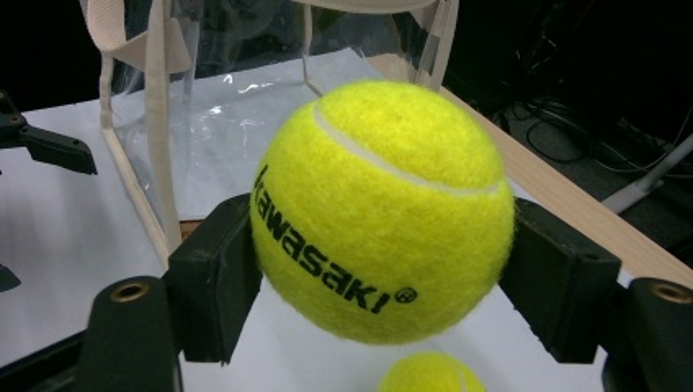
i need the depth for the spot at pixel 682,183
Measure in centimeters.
Around 148.8 cm.
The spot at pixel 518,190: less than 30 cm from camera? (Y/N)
N.
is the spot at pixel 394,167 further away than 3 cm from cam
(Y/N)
Y.
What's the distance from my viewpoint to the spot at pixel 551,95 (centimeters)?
Around 183.9 cm.
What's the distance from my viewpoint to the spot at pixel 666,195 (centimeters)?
Around 143.0 cm.
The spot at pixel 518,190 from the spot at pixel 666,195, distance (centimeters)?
Around 152.2 cm.
